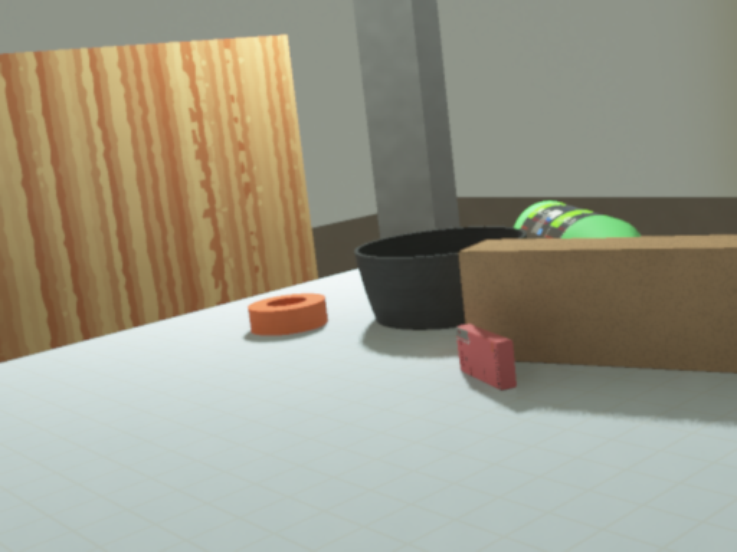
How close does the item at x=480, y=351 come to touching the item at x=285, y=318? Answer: 181 mm
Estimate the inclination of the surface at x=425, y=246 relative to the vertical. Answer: 7°
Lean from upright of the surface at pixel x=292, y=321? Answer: 0°
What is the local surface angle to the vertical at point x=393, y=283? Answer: 9°
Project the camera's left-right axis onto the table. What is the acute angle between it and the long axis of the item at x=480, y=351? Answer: 69°
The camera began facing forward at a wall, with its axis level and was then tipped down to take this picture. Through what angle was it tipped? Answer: 10°
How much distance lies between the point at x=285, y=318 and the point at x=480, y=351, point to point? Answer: 215 mm
